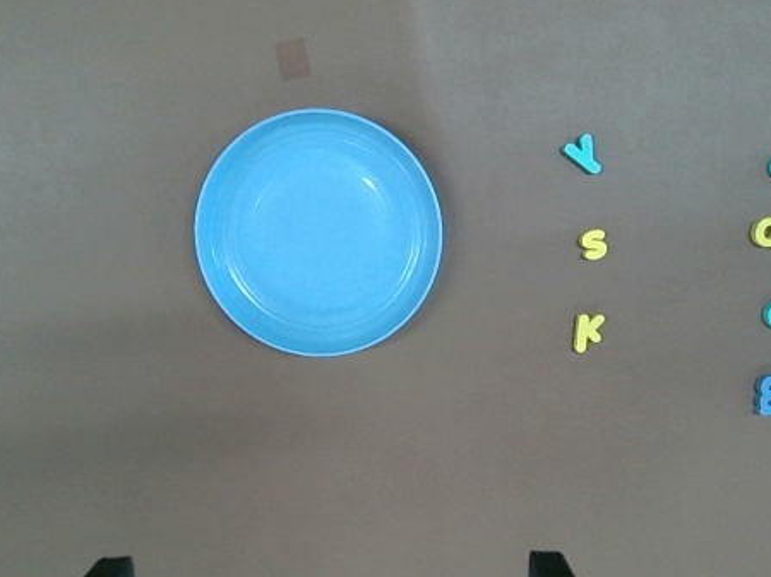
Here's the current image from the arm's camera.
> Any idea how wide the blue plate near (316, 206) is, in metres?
0.20 metres.
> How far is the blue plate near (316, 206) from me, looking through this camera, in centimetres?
54 centimetres.
